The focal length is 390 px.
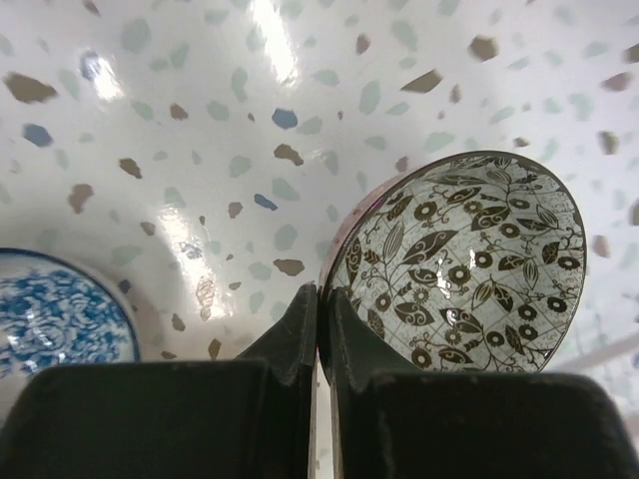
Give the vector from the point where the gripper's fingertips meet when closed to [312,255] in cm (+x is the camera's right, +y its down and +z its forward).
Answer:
(-0.9, -1.1, 11.8)

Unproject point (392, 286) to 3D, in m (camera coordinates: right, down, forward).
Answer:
(0.030, 0.019, 0.180)

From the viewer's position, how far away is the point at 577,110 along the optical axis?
26.8 centimetres

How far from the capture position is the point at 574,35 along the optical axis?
0.839 feet

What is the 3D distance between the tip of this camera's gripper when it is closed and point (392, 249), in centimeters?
4.2

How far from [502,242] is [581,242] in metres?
0.031

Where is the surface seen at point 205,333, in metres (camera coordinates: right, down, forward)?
(-0.084, 0.061, 0.270)

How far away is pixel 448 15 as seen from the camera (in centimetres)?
24.3

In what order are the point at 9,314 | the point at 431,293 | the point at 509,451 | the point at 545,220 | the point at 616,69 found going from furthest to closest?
the point at 616,69
the point at 9,314
the point at 431,293
the point at 545,220
the point at 509,451

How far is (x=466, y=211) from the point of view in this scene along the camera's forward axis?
6.81 inches

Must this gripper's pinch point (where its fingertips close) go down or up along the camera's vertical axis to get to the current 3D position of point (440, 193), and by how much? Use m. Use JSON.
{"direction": "up", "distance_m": 0.040}

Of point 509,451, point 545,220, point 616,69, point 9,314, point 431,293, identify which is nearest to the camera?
point 509,451

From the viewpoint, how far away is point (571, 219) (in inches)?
6.29

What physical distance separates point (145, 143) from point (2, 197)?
91 millimetres

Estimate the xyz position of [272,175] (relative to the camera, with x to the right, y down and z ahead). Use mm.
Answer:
(-35, -45, 251)

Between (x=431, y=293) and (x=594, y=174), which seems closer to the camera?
(x=431, y=293)

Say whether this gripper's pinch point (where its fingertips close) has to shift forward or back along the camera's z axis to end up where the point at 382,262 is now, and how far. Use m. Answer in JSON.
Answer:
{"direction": "forward", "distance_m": 0.024}

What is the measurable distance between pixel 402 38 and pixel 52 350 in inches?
11.64

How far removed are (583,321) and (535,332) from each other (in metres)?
0.174

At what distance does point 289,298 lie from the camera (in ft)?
0.892

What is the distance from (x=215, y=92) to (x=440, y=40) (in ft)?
0.474

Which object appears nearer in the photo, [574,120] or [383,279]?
[383,279]

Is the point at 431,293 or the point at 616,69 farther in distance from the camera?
the point at 616,69

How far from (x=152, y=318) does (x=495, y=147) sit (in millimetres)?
260

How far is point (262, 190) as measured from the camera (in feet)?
0.829

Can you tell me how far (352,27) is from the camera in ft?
0.779

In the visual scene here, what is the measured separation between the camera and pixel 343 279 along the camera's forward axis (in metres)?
0.157
